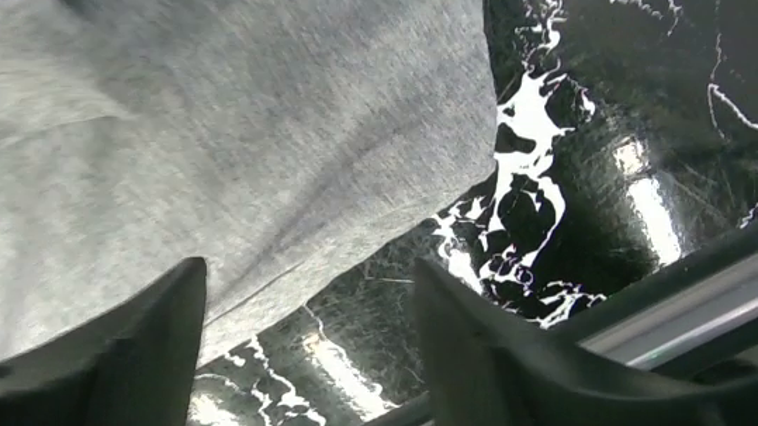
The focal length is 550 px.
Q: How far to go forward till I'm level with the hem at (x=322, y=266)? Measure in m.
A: 0.028m
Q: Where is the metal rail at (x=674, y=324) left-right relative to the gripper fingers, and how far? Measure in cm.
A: right by 16.0cm
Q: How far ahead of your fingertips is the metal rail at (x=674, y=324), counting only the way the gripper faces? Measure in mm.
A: 31mm
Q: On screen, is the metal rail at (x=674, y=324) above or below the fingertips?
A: below
